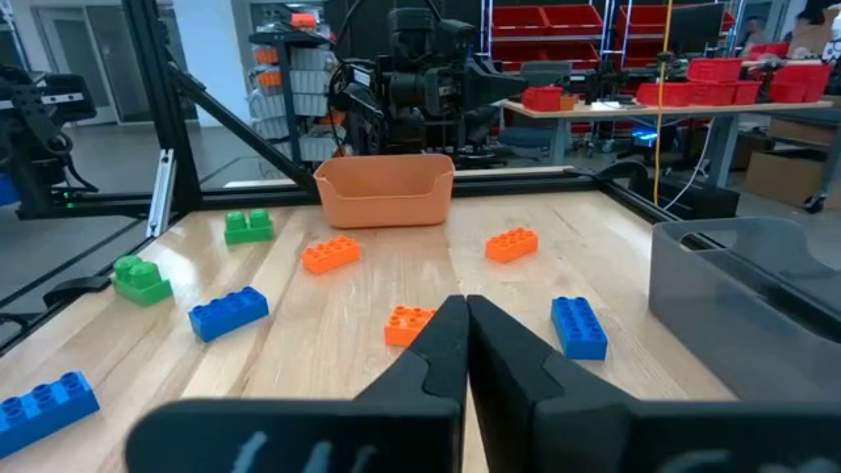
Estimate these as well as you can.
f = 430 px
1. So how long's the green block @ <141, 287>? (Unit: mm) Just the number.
64
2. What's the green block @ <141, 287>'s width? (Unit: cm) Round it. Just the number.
4
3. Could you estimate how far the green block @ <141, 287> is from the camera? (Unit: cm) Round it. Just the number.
44
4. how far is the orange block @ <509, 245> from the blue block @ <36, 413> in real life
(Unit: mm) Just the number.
442
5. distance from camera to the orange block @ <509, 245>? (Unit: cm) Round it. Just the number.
51
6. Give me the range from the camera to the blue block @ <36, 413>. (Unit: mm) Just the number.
284
